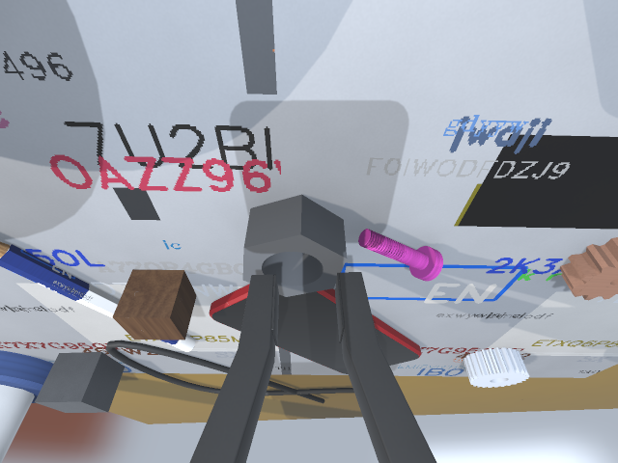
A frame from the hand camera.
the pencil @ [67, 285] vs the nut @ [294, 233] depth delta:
5.0 cm
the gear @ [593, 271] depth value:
14.6 cm
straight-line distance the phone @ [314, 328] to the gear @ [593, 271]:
14.3 cm
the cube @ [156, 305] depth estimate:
15.1 cm
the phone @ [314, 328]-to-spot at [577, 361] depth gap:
6.8 cm
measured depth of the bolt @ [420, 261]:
13.9 cm
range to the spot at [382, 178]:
11.7 cm
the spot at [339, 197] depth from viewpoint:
12.4 cm
